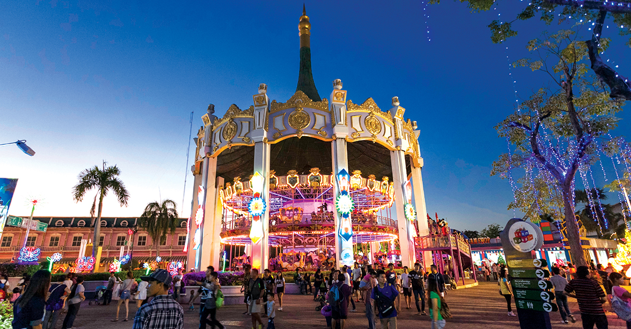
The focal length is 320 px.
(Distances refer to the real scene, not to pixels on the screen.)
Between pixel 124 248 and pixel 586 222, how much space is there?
2630 inches

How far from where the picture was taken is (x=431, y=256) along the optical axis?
24.6m

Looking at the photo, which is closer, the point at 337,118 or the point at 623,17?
the point at 623,17

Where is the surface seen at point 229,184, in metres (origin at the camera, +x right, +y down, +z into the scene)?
(-7.76, 1.75, 28.81)

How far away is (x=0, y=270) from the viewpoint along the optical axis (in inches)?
722

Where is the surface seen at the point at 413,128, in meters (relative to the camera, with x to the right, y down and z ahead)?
(9.43, -3.46, 30.92)

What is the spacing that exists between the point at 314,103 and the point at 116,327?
770 inches

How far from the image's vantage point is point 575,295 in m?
6.42

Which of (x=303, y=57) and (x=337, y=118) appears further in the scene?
(x=303, y=57)

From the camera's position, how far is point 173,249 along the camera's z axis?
52453 mm

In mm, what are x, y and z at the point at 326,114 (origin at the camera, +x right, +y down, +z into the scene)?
(875, -3942, 25360)

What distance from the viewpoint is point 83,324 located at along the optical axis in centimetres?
1015

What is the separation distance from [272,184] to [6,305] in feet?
67.4

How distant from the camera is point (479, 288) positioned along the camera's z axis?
67.8ft

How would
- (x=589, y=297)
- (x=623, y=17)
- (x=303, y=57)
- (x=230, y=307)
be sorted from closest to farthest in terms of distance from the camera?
(x=589, y=297), (x=623, y=17), (x=230, y=307), (x=303, y=57)

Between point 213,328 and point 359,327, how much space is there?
4026mm

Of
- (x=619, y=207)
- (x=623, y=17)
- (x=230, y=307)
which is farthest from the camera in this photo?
(x=619, y=207)

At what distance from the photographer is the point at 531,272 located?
21.1ft

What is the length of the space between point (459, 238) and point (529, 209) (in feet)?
23.6

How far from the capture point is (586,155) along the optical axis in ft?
48.6

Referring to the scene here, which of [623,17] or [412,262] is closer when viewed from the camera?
[623,17]

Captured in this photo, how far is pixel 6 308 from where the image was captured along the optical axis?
724cm

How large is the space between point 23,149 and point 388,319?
17.2 meters
